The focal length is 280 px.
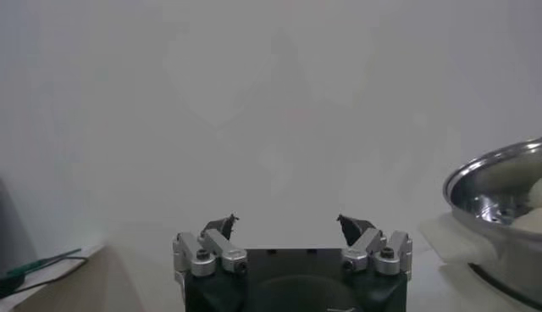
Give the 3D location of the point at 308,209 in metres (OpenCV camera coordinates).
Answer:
(0.079, 0.115, 0.609)

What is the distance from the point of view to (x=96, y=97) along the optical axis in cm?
59.3

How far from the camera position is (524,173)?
0.379 meters

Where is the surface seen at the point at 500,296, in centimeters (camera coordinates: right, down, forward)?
(21.9, 13.4, 26.6)

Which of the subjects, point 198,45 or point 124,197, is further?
point 124,197

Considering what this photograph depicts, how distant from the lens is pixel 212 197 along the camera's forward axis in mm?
617

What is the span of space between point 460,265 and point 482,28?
0.446 meters

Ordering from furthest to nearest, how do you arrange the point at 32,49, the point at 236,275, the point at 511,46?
the point at 32,49, the point at 511,46, the point at 236,275

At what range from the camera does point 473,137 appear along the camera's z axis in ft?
1.806

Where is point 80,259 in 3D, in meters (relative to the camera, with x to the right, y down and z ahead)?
(-0.385, 0.204, 0.554)

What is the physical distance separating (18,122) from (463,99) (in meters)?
0.938

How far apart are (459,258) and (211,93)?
1.616 feet

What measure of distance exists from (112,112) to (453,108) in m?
0.703

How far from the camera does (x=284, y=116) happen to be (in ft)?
1.882

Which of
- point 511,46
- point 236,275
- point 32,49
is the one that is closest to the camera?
point 236,275

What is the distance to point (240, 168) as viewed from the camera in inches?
23.67

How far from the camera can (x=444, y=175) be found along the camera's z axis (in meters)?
0.573

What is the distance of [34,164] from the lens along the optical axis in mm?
625

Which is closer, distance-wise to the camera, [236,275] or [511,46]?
[236,275]

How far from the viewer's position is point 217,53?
1.841ft

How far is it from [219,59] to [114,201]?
396mm

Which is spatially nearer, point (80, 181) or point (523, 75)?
point (523, 75)

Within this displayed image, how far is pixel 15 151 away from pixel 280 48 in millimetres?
632
